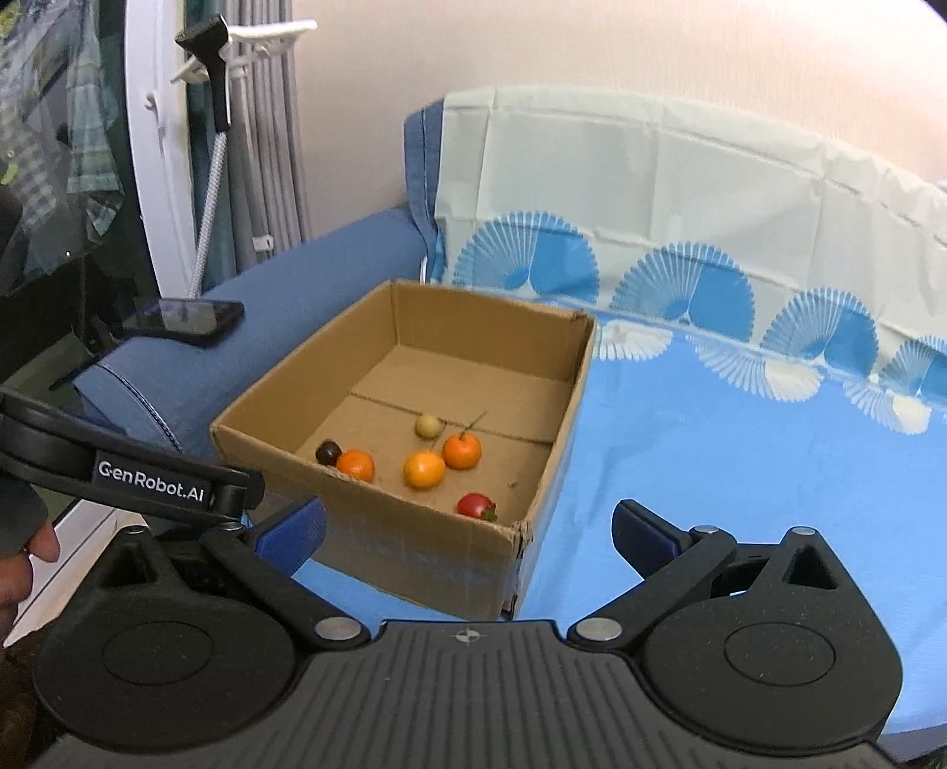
<question>Hey, how wide's the yellow-orange fruit near (424,469)?</question>
<answer>40mm</answer>
<question>between the black phone near (184,317) and the open cardboard box near (415,562) which is further from camera</question>
<answer>the black phone</answer>
<question>What's farther from the viewpoint: the pale green fruit near (428,425) or the yellow-orange fruit near (424,469)?</question>
<answer>the pale green fruit</answer>
<question>Tell me the distance from the viewpoint to the pole near (211,195).</question>
<answer>709mm</answer>
